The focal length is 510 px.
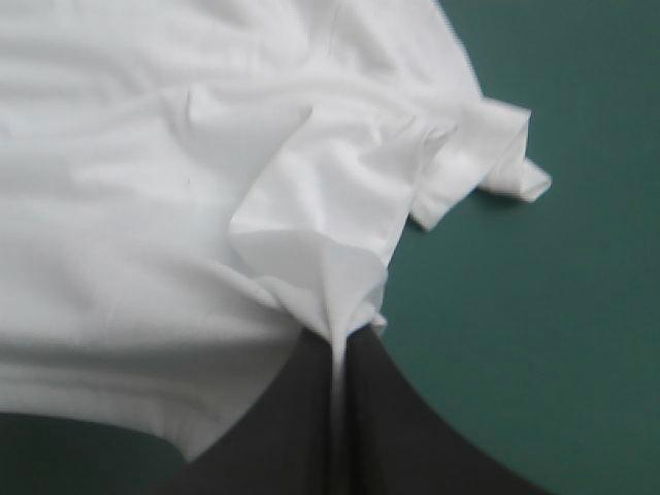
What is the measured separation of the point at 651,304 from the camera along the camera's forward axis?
331 millimetres

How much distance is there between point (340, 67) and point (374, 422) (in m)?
0.278

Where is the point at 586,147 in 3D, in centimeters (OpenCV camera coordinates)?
(17.6, -5.2, 35.2)

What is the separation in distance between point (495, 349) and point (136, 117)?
0.248 metres

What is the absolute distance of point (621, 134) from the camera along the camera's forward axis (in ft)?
1.176

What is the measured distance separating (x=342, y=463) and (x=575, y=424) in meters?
0.254

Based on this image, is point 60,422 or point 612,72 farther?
point 612,72

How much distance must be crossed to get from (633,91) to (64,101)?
1.231 feet

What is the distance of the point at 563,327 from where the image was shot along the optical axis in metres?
0.318

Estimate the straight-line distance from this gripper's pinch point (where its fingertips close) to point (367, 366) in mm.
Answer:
29

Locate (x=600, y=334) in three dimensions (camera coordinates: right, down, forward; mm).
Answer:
(169, 69, 320)

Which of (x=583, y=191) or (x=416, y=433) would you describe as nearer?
(x=416, y=433)

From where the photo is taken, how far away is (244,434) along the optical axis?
0.074m

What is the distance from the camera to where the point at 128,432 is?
0.265 meters

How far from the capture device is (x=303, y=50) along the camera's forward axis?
0.323 metres

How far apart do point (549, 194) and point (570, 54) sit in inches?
4.36

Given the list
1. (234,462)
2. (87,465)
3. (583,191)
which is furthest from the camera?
(583,191)

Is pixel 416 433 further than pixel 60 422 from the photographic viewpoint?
No

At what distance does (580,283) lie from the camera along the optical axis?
326 millimetres

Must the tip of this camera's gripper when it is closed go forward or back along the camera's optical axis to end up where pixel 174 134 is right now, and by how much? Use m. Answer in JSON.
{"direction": "forward", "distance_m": 0.163}

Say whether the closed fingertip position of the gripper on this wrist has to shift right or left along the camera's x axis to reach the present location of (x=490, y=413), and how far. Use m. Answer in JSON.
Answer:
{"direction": "right", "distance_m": 0.092}

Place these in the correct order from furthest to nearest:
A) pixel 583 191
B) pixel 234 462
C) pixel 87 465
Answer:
pixel 583 191 > pixel 87 465 > pixel 234 462

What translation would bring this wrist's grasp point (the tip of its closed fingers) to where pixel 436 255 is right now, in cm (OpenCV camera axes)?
(6.5, -1.3, 19.4)

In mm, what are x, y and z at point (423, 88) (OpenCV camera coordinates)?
(61, -88, 331)

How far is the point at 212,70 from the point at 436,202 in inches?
6.15

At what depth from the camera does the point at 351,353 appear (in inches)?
4.00

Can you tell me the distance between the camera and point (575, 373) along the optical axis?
0.312 m
